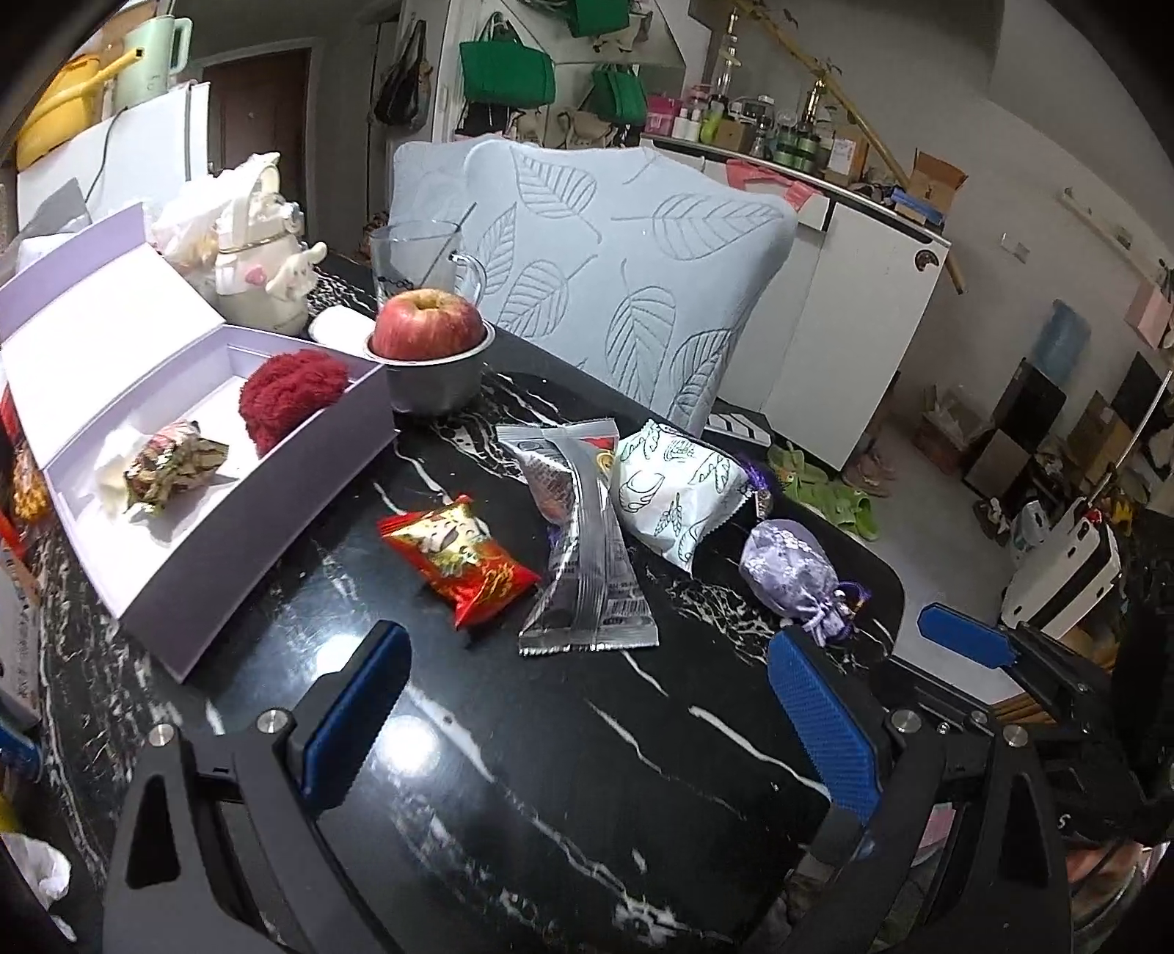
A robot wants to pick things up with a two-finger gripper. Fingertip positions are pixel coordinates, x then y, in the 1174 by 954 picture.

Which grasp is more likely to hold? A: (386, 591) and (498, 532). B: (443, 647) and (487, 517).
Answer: A

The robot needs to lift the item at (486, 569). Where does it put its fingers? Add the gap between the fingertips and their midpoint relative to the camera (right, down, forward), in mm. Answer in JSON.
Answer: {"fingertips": [[413, 604], [498, 538]], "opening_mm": 59, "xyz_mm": [-64, 38, 220]}

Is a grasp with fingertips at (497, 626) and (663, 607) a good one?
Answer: No

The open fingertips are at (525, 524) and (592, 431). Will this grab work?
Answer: No

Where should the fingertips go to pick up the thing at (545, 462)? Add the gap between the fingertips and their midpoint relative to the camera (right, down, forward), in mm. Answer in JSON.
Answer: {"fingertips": [[505, 547], [647, 523]], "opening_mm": 74, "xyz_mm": [-2, 19, 219]}

